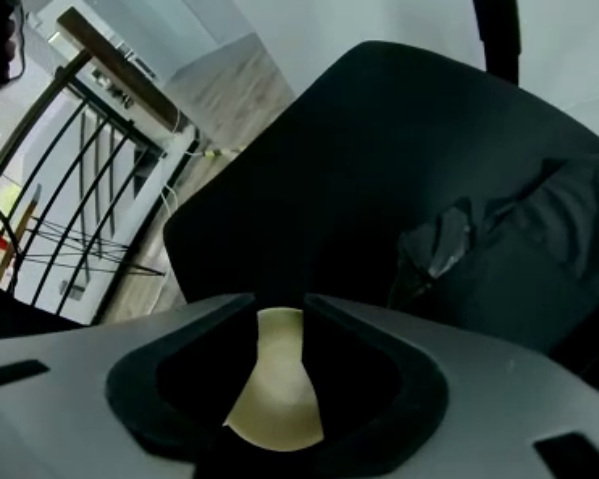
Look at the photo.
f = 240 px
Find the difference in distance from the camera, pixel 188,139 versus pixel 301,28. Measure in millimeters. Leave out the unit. 1042
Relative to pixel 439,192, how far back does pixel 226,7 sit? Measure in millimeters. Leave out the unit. 1756
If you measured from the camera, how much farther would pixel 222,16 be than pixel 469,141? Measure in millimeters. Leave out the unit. 1916
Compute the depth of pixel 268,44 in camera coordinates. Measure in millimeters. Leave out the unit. 603
